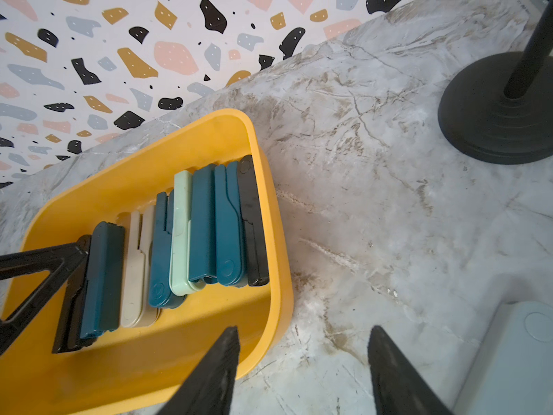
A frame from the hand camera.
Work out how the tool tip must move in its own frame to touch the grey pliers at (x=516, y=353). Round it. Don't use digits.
five inches to the right, two inches down, one inch forward
